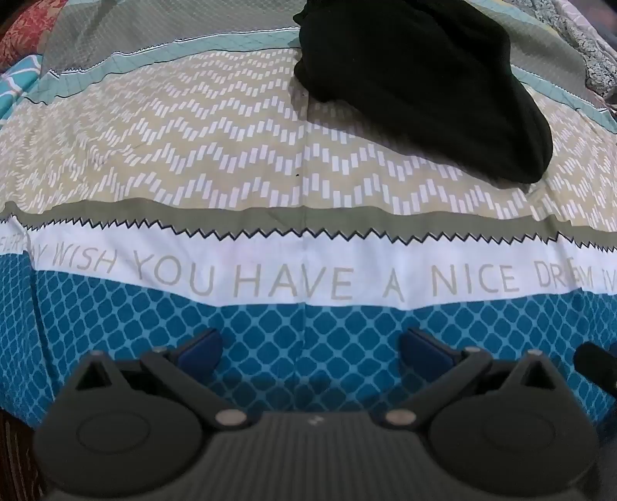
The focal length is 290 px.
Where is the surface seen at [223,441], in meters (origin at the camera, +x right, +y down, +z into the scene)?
(-0.020, 0.037, 0.049)

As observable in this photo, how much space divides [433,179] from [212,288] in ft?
0.551

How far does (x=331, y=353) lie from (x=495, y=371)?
0.250ft

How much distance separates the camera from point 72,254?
0.497 feet

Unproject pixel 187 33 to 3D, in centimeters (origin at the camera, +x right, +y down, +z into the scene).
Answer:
(-21.9, -38.9, 33.2)

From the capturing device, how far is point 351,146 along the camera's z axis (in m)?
0.206

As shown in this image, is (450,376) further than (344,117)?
No

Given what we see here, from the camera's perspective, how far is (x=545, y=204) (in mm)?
180

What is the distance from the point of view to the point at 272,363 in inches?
5.09

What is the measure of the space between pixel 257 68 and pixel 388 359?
0.311 m

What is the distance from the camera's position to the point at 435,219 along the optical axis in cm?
17.7

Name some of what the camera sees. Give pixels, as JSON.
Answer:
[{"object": "black pants", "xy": [420, 80]}]

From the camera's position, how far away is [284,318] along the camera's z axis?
14.0 cm

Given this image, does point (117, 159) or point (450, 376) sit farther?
point (117, 159)

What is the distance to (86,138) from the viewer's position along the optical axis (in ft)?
0.686

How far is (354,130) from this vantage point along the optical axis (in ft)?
0.701

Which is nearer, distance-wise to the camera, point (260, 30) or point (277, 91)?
point (277, 91)

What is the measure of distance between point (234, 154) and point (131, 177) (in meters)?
0.084
